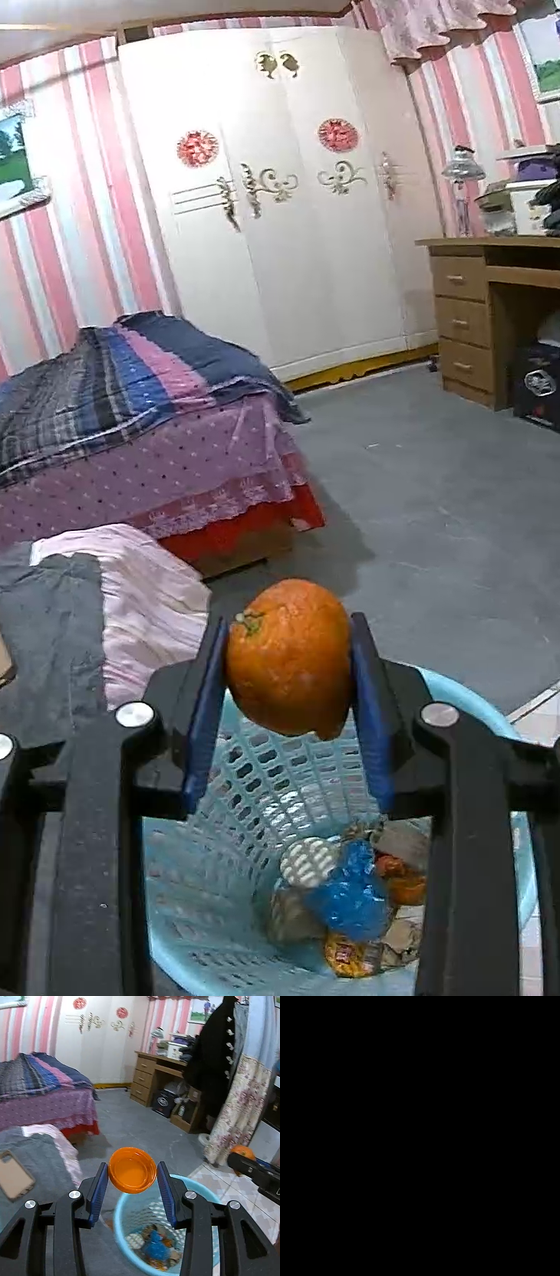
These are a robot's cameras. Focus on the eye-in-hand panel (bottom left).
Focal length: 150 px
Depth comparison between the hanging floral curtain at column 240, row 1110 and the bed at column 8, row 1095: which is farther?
Probably the hanging floral curtain.
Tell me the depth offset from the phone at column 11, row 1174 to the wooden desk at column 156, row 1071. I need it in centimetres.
It's 161.7 cm deeper.
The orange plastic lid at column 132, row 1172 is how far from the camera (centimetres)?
Approximately 13.1 cm.
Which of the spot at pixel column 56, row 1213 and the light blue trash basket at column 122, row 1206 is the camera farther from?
The more distant is the light blue trash basket at column 122, row 1206.
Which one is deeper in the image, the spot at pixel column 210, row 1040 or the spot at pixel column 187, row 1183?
The spot at pixel column 210, row 1040 lies farther out.
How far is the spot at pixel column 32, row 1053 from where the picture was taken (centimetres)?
178.4 cm.
